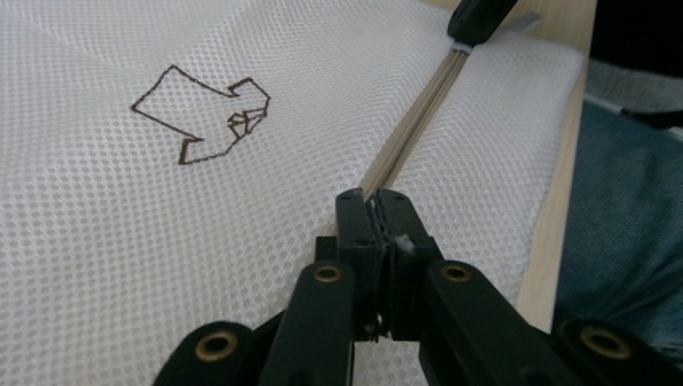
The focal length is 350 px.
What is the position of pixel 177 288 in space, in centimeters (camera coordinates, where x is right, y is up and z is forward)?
(-6.4, -3.8, 13.7)

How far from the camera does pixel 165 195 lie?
15.4cm

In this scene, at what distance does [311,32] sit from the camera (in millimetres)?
216

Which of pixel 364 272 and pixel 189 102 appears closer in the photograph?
pixel 364 272

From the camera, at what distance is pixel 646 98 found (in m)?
1.270

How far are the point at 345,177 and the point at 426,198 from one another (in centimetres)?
3.9

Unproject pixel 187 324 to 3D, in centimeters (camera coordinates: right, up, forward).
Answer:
(-5.2, -4.4, 11.7)

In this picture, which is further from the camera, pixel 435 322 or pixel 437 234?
pixel 437 234

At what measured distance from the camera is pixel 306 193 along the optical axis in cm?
15.6

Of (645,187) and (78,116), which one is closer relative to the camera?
(78,116)

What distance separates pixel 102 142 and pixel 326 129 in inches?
4.14

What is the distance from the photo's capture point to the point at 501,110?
19.8 cm

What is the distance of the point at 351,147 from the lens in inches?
6.86

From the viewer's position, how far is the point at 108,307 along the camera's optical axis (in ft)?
0.429

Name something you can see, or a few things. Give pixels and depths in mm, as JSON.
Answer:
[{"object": "zipper", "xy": [419, 103], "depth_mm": 197}, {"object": "brown outline drawing", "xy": [205, 113], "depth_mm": 177}]

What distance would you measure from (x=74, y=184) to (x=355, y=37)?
6.69 inches

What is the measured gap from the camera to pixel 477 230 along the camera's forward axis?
0.160m

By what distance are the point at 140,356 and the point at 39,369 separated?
3.5cm
